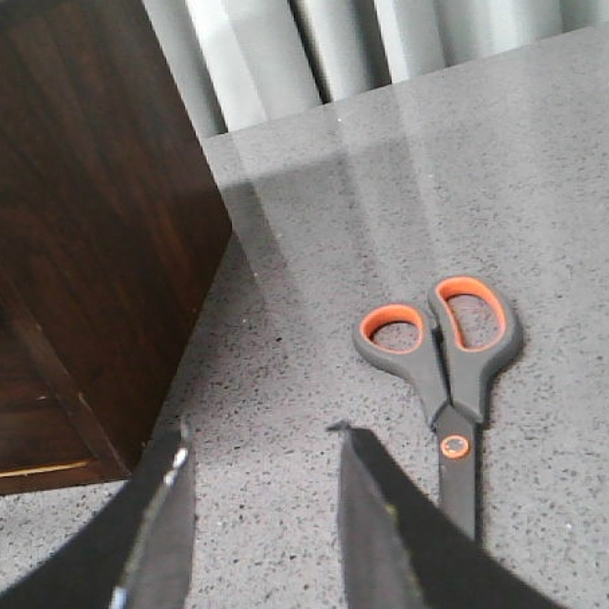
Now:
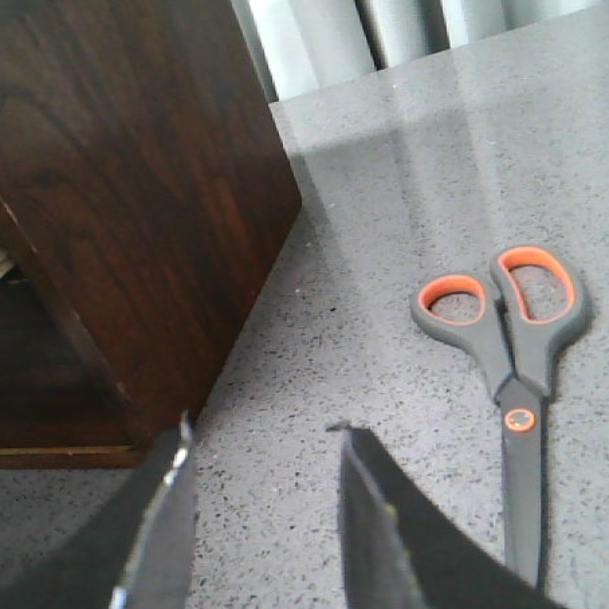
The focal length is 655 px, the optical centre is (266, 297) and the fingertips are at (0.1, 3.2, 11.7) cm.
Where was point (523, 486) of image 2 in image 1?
[458, 511]
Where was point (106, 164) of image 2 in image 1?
[58, 185]
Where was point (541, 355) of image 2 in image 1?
[476, 382]
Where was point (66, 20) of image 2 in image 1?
[16, 51]
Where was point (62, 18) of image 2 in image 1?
[12, 48]
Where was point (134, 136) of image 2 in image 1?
[82, 160]
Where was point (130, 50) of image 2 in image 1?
[74, 80]
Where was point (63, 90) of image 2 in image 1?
[16, 114]
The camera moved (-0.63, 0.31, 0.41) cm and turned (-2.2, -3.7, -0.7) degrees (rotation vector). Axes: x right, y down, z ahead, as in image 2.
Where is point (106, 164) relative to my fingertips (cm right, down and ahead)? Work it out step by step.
In image 1: (58, 185)
Lens distortion: too large to triangulate
Depth ≈ 29.1 cm
Right of the camera = (x − centre x) × depth ÷ focal length = (106 − 266) × 29.1 ÷ 655 = -7.1 cm
Down from the camera = (y − centre y) × depth ÷ focal length = (164 − 297) × 29.1 ÷ 655 = -5.9 cm
From the fingertips = (right, down, depth) − fingertips = (-7.1, -5.9, 29.1) − (0.1, 3.2, 11.7) = (-7.2, -9.1, 17.4) cm
Would the fingertips close on that exact spot? no
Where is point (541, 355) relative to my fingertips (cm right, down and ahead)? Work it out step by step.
In image 1: (476, 382)
Lens distortion: small
Corrected for the turn = (476, 382) rotated by (2.2, 3.7, 0.7) degrees = (522, 361)
Parallax in x = 522 − 541 = -19 px
Pixels from centre = 522 − 266 = 256 px
Depth = (focal length × move right − pixels from centre × move ahead) ÷ parallax = (655 × (-0.63) − 256 × 0.41) ÷ (-19) = (-412.65 − 104.96) ÷ (-19) = -517.61 ÷ (-19) = 27.2 cm
Right of the camera = (x − centre x) × depth ÷ focal length = (541 − 266) × 27.2 ÷ 655 = 11.4 cm
Down from the camera = (y − centre y) × depth ÷ focal length = (355 − 297) × 27.2 ÷ 655 = 2.4 cm
From the fingertips = (right, down, depth) − fingertips = (11.4, 2.4, 27.2) − (0.1, 3.2, 11.7) = (11.3, -0.8, 15.5) cm
Would the fingertips close on that exact spot? no
